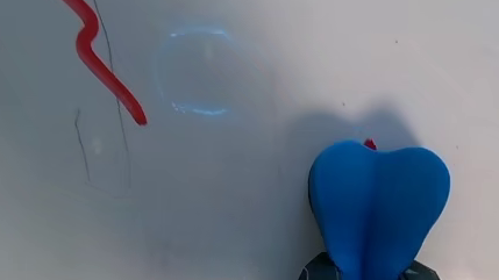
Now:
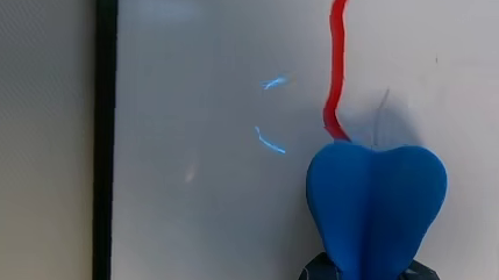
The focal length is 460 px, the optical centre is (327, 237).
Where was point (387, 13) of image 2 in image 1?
out of view
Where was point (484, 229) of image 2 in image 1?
out of view
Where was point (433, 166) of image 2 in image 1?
on the gripper
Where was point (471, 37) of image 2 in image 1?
out of view
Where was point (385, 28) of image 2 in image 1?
out of view
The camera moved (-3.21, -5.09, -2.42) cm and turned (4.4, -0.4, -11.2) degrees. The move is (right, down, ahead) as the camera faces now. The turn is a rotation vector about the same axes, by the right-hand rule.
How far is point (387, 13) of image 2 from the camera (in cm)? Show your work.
In image 1: out of view, so can't triangulate
Depth by eye ≈ 13.1 cm
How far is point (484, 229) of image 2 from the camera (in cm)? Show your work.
In image 1: out of view, so can't triangulate
Depth by eye ≈ 14.7 cm
